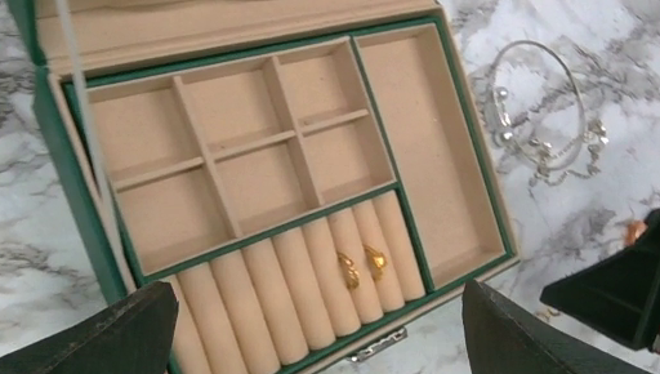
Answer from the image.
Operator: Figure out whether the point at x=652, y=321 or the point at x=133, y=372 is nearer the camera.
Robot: The point at x=133, y=372.
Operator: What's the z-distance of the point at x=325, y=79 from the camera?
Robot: Approx. 317 mm.
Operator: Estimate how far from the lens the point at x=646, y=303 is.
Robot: Approx. 323 mm.
